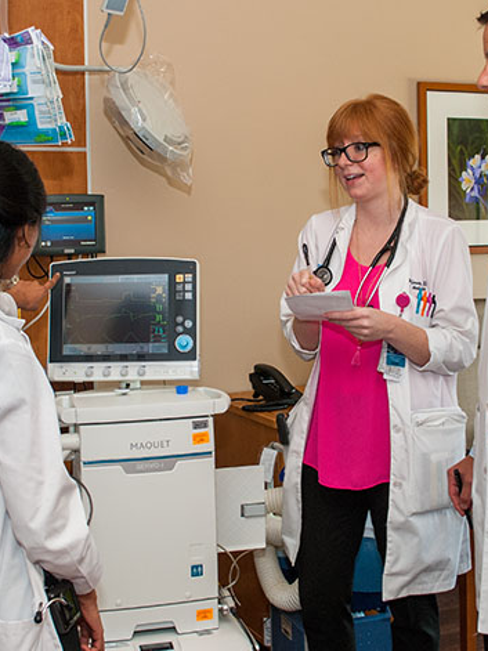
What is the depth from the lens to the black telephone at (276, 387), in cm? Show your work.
Edges: (243, 409), (301, 391)
Real size across the line of sight: about 20.7 cm
Size in the image = sqrt((301 - 243)^2 + (409 - 391)^2) = 61 px
Focal length: about 850 px
Depth = focal length * real size / size in the image = 850 * 20.7 / 61 = 288.4 cm
